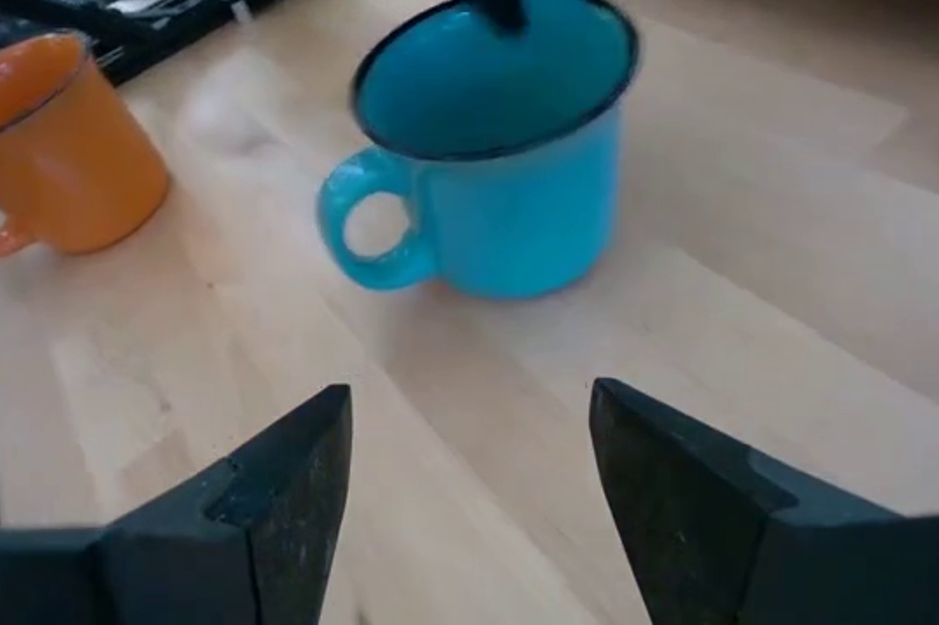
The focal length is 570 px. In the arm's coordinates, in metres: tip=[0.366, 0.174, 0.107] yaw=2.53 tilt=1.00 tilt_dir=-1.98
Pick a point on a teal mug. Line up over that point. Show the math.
Teal mug: at (499, 164)
Where the gripper would land: (545, 545)
Error right in the image ≈ 0.007 m (measured parallel to the ground, though from here the point appears left of the landing spot)
Error up in the image ≈ 0.105 m
Image right, in the arm's axes = (cos(yaw), sin(yaw)) = (cos(2.53), sin(2.53)) = (-0.819, 0.574)
Image up, in the arm's axes = (-sin(yaw), cos(yaw)) = (-0.574, -0.819)
Move = error right · image right + error up · image up = 0.007 · (-0.819, 0.574) + 0.105 · (-0.574, -0.819) = (-0.066, -0.082) m
Goal = tip + move = (0.366, 0.174) + (-0.066, -0.082) = (0.300, 0.092) m
Distance to move = √((-0.066)² + (-0.082)²) = 0.105 m
Lined up already (within 0.02 m)? 0.105 ≥ 0.02, so no
